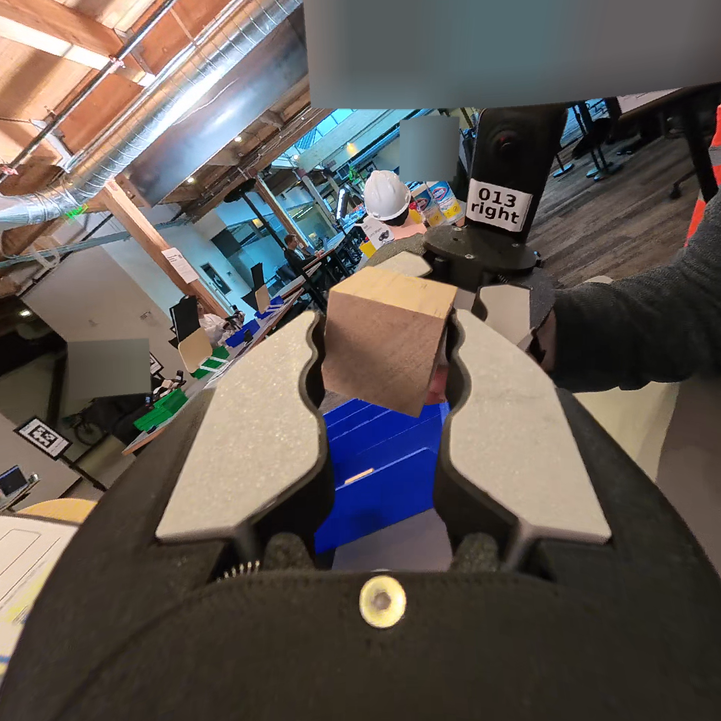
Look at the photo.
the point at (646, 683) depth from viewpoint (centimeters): 4.2
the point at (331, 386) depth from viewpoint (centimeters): 13.5
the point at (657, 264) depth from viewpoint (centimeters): 177.2
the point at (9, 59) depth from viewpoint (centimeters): 298.1
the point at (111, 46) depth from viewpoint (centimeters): 310.4
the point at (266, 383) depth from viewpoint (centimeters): 9.4
